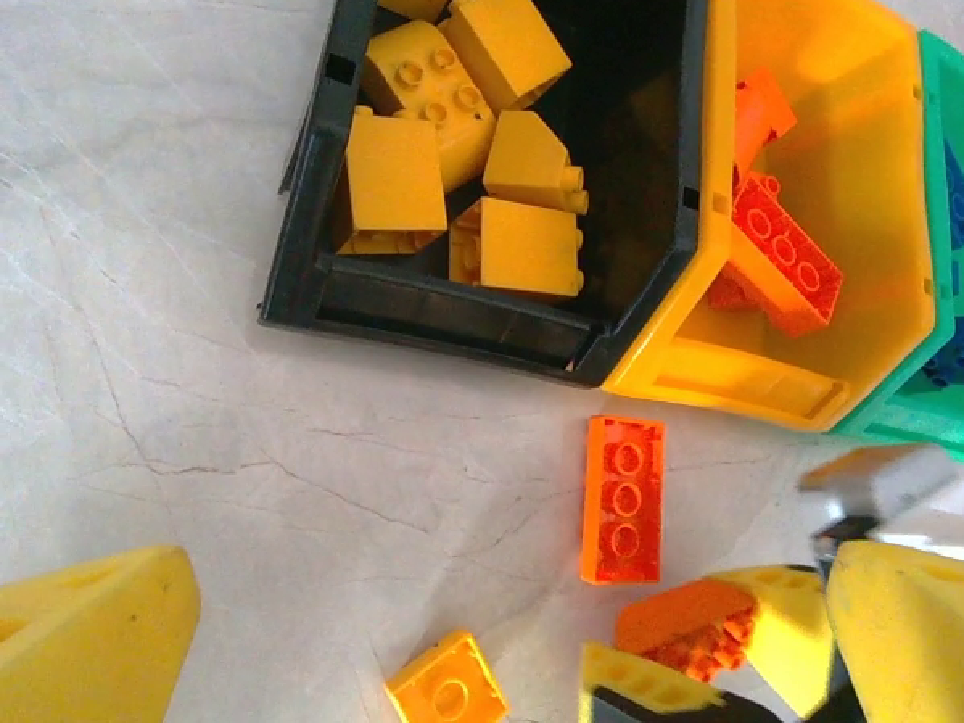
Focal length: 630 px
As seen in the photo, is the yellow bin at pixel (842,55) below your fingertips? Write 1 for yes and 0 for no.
0.
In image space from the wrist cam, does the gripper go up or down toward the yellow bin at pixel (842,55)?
Up.
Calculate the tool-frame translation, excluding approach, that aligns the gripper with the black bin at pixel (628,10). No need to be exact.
5 cm right and 8 cm up.
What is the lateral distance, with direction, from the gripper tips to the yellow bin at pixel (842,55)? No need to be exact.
15 cm right.
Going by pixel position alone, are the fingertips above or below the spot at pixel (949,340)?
Below.
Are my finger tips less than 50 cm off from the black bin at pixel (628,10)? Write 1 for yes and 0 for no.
1
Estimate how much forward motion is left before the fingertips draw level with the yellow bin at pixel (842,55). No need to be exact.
24 cm.
